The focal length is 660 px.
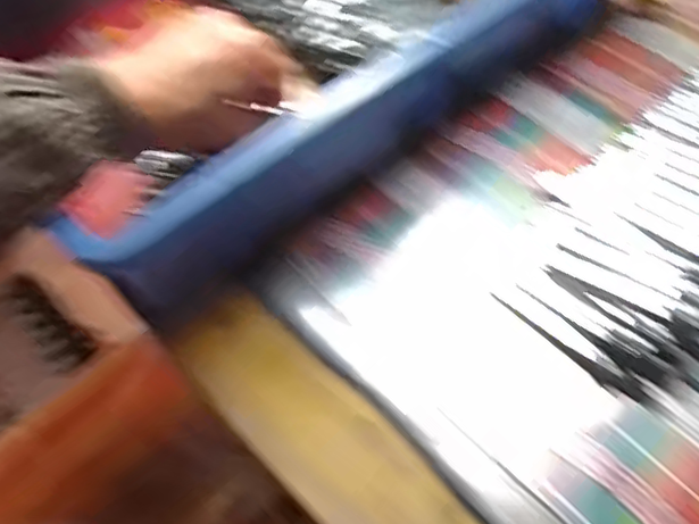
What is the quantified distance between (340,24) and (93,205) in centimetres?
20.8

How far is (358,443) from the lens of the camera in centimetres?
32.2

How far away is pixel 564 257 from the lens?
0.365 meters

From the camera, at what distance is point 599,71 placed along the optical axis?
0.460 meters

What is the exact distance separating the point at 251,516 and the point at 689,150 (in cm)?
58.5

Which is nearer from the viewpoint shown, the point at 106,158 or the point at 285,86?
the point at 106,158

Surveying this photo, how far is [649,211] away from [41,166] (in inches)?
12.26

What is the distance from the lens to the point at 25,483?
519 millimetres

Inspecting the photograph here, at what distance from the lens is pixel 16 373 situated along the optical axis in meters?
0.775

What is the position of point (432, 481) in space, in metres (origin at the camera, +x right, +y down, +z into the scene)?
(0.041, 0.104, 0.307)

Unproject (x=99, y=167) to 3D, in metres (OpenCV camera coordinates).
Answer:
(-0.115, -0.045, 0.331)

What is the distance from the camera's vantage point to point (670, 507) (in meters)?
0.291

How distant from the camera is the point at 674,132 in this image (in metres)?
0.398

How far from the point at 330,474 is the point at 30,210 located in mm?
184

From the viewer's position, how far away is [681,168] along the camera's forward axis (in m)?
0.374

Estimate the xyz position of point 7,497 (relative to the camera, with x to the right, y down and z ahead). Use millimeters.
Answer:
(-243, 171, 514)

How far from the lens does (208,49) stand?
36.7 centimetres

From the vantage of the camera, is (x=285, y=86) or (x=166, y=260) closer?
(x=166, y=260)

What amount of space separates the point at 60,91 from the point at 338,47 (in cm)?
18.9

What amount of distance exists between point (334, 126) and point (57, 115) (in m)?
0.130
